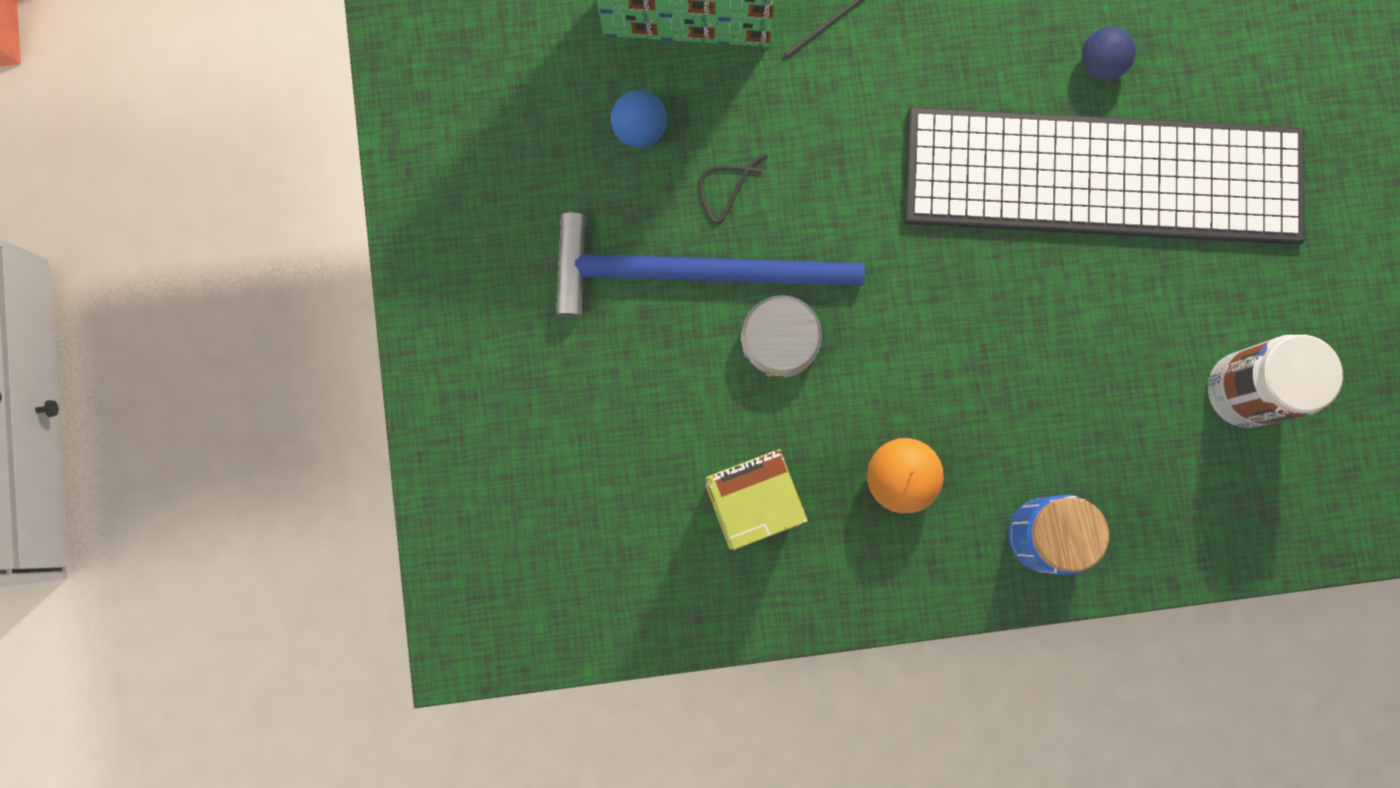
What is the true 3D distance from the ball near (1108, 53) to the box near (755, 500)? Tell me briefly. About 0.64 metres, straight-line.
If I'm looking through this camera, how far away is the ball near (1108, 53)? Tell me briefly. Estimated at 1.30 metres.
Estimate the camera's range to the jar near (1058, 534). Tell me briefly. It's roughly 1.19 metres from the lens.
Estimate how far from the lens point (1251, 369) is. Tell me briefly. The depth is 1.20 metres.
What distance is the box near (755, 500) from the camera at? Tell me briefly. I'd say 1.09 metres.
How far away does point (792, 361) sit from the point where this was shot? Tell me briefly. Maybe 1.27 metres.
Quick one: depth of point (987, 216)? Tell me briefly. Approximately 1.31 metres.
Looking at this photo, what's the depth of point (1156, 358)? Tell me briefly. Its depth is about 1.31 metres.
